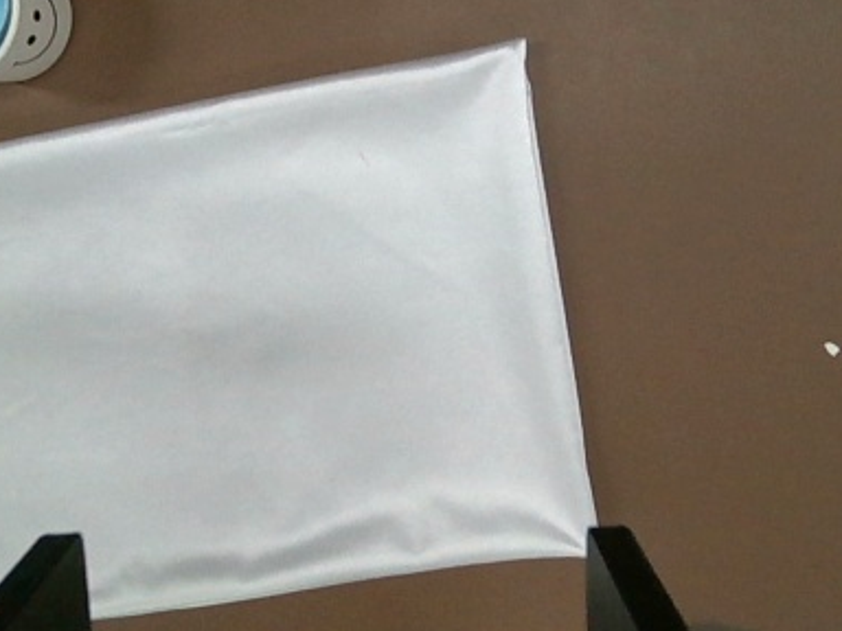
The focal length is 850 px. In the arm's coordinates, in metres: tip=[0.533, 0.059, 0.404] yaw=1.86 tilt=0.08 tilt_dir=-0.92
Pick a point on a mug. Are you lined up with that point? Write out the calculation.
Mug: at (33, 31)
Going straight down, the gripper lands at: (419, 235)
Gap right in the picture ≈ -0.227 m
Gap up in the picture ≈ 0.132 m
Picture right, in the arm's axes = (cos(yaw), sin(yaw)) = (cos(1.86), sin(1.86)) = (-0.285, 0.958)
Picture up, in the arm's axes = (-sin(yaw), cos(yaw)) = (-0.958, -0.285)
Move = gap right × picture right + gap up × picture up = -0.227 × (-0.285, 0.958) + 0.132 × (-0.958, -0.285) = (-0.062, -0.255) m
New position = tip + move = (0.533, 0.059) + (-0.062, -0.255) = (0.471, -0.196) m
Length of the move = √((-0.062)² + (-0.255)²) = 0.262 m
Lined up (within 0.02 m)? 0.262 ≥ 0.02, so no
